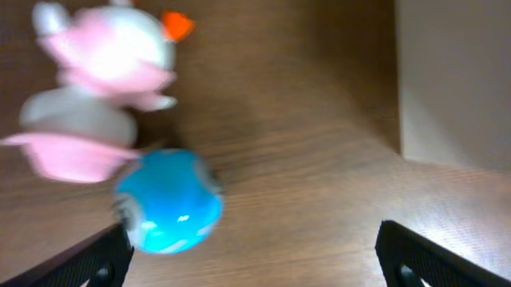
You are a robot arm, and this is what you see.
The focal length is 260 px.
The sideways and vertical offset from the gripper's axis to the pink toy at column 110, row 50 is 0.076 m to the left and 0.057 m up.
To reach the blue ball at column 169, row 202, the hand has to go left.
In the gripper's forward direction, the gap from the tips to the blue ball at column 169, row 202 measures 0.032 m.
